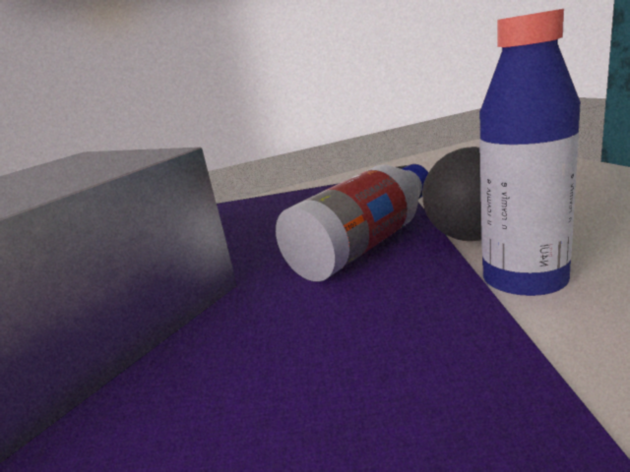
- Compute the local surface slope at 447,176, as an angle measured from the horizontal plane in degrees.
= 50
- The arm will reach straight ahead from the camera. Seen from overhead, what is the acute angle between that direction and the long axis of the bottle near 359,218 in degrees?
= 46
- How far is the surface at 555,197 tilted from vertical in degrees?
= 0
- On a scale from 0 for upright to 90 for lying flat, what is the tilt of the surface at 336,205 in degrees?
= 58
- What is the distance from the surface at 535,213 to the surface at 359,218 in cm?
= 10.8
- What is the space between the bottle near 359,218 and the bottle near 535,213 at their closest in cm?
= 6.8
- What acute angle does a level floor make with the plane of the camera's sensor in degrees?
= 68
